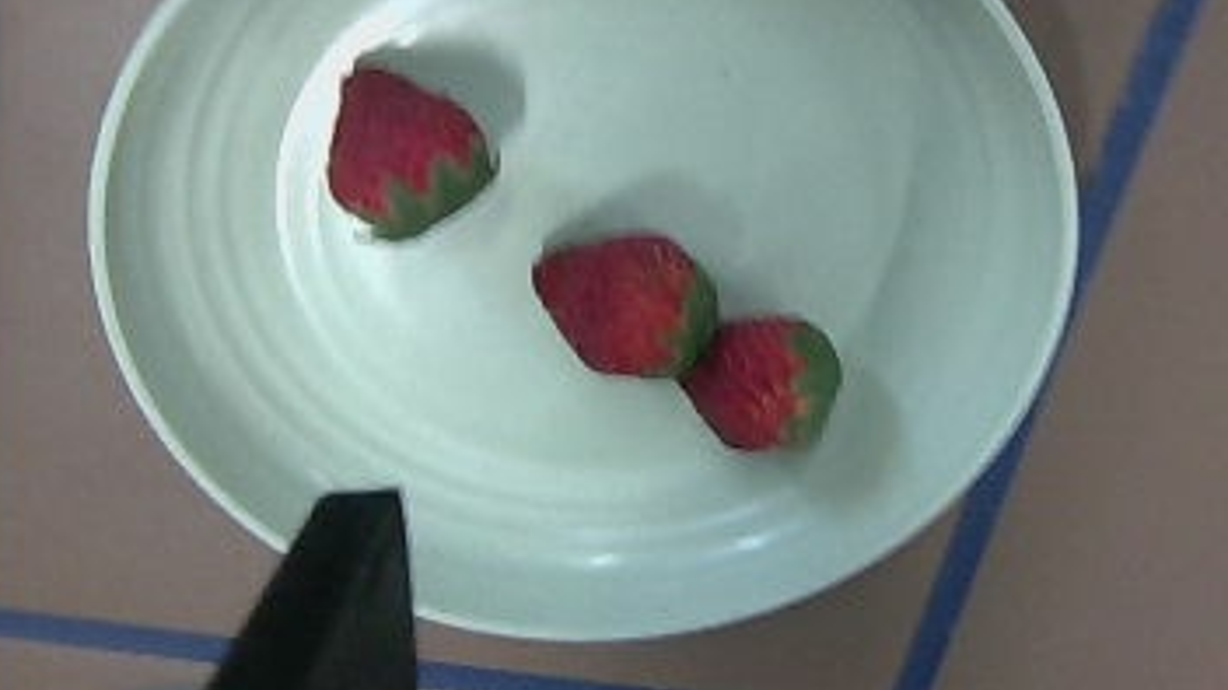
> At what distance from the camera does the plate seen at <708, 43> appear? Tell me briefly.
0.33 m or so.
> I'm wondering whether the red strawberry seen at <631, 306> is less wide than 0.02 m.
No.
